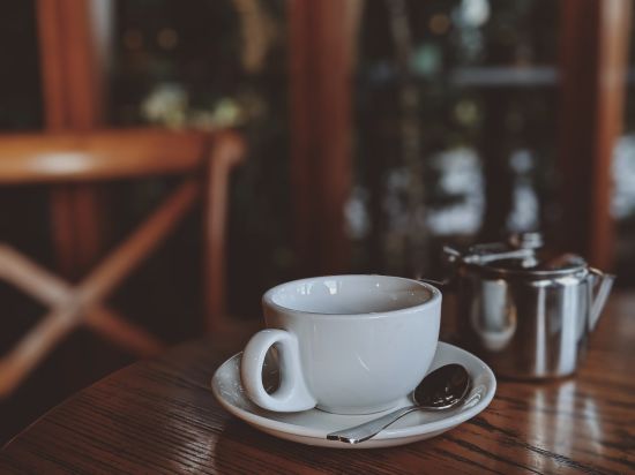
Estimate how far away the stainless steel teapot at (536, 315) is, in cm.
62.3
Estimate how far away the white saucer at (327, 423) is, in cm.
49.0
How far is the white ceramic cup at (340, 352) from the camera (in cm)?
47.8
